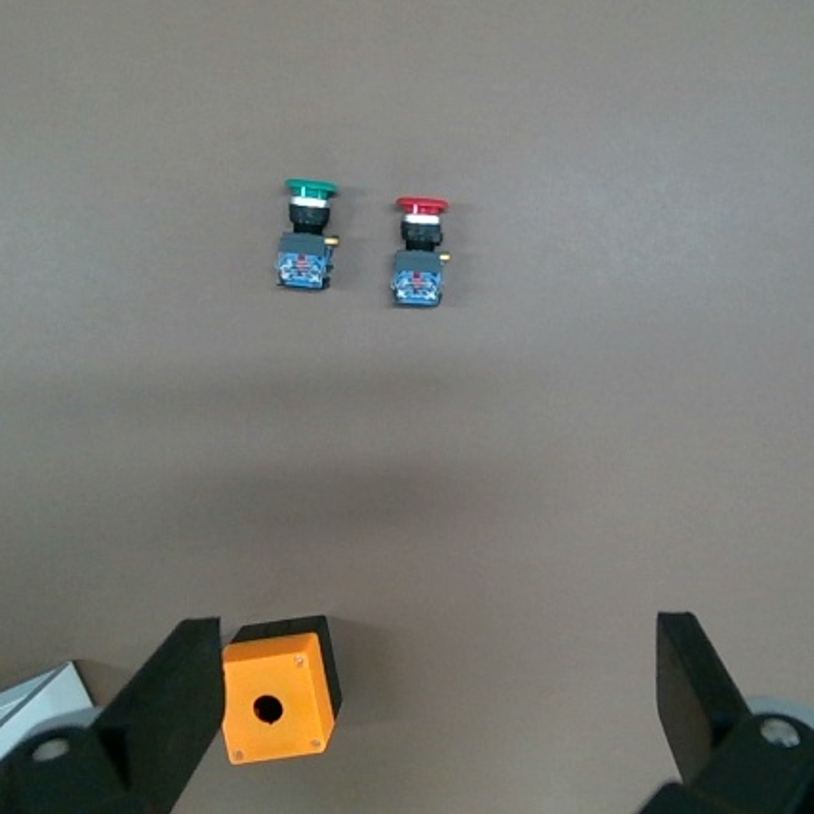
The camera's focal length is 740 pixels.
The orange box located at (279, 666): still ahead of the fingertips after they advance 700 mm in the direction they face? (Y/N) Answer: N
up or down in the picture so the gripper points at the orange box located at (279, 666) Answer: down
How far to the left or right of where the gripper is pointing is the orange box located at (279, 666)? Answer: left 138 mm
